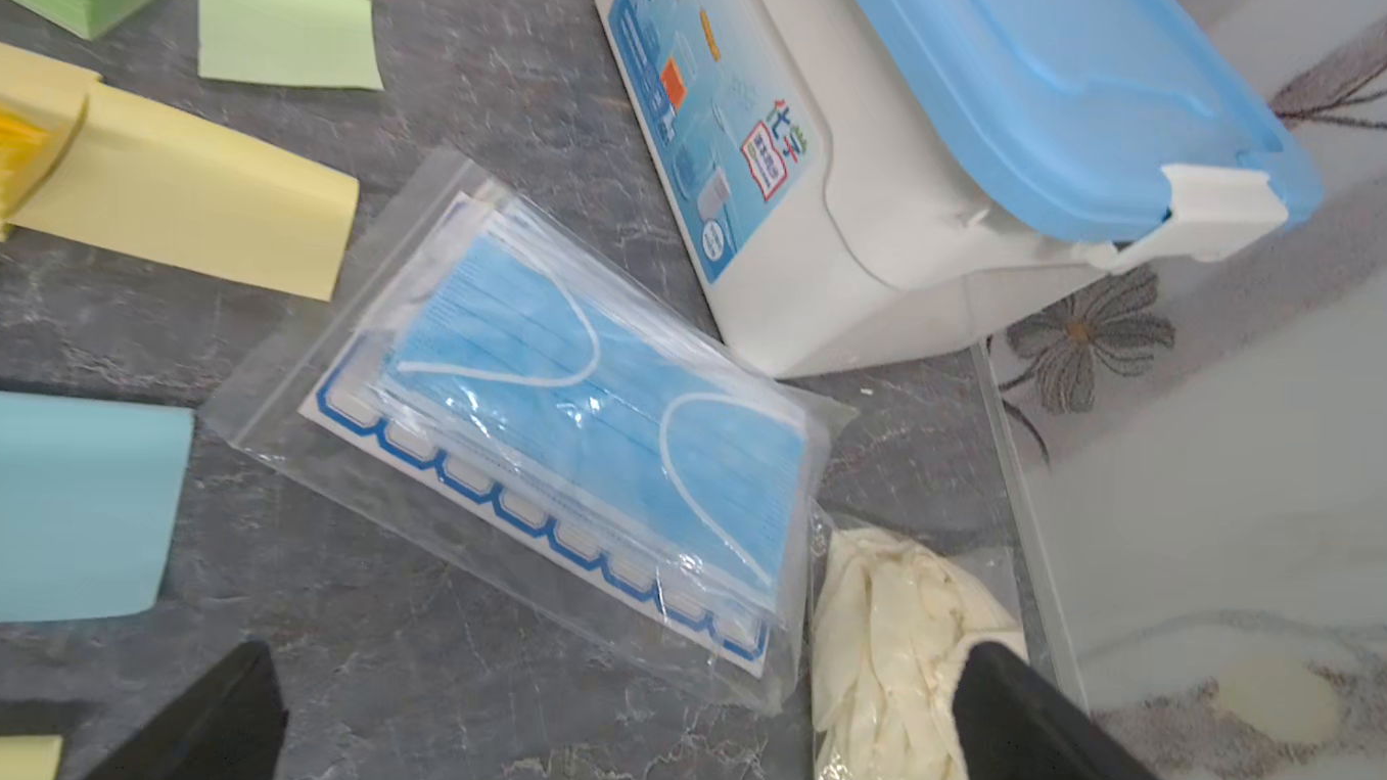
Would the mask packet at (571, 426) make it through a 10 in-wide passage? Answer yes or no. -> yes
Measure longest side of the mask packet at (571, 426). (Unit: inches) -> 9.2 in
Checking: how far is the mask packet at (571, 426) from my camera right now (inches)? -> 11.8 in
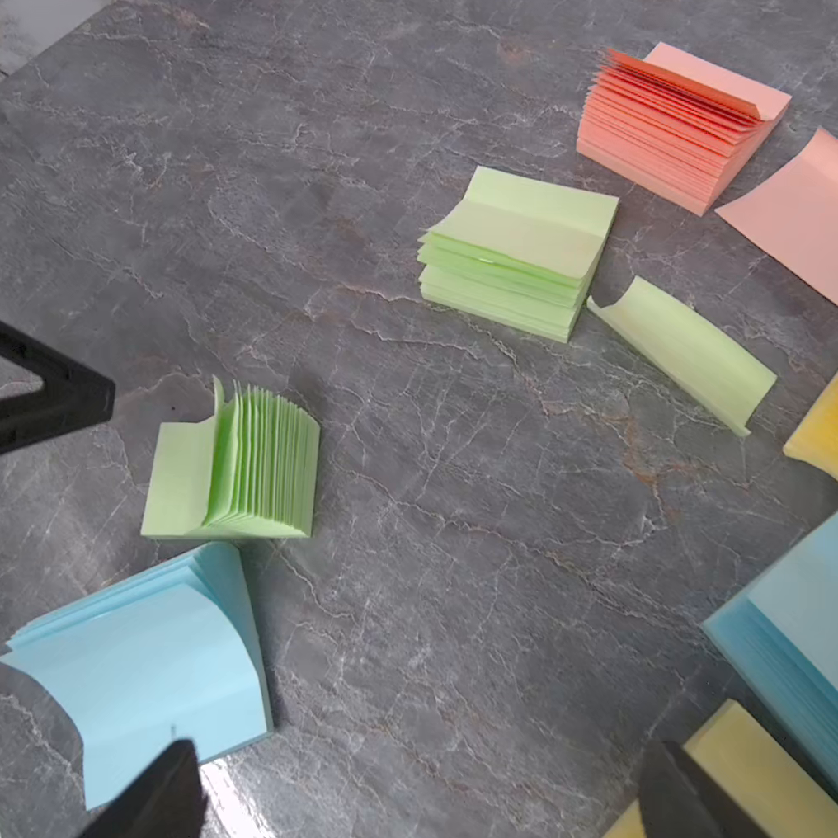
Would the loose green page at (682, 351) make it through a 0.53 in-wide passage? Answer yes or no. -> no
Measure longest side of the loose green page at (682, 351). (Unit: inches) -> 3.0 in
Checking: how far is the loose green page at (682, 351) from my camera right now (inches)? -> 10.3 in
